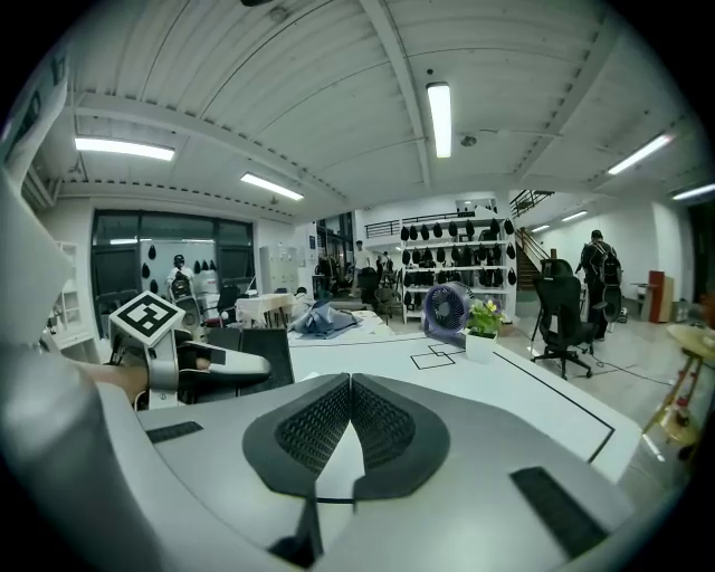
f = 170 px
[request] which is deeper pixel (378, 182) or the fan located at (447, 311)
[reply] pixel (378, 182)
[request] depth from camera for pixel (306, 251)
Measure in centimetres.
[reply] 520.6 cm
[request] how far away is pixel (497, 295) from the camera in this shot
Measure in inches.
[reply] 106.0 in
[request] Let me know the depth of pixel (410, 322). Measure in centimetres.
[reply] 304.1 cm
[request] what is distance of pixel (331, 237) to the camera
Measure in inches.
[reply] 219.4 in
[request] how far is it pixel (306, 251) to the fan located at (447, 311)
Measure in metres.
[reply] 5.227 m
